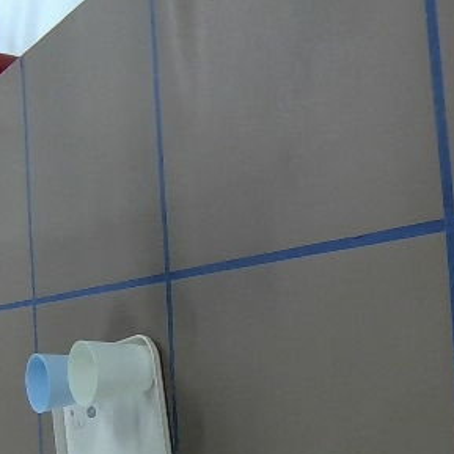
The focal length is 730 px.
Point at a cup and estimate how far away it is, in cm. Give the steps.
Pixel: (104, 368)
Edges: (68, 373), (153, 373)
Size in the image = 153 - 68 = 85 px
True size ≈ 10.2 cm
Depth = focal length · true size / size in the image = 730 · 10.2 / 85 = 87.6 cm
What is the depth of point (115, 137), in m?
0.941
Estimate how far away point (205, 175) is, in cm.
78.7
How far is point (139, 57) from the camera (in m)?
0.890
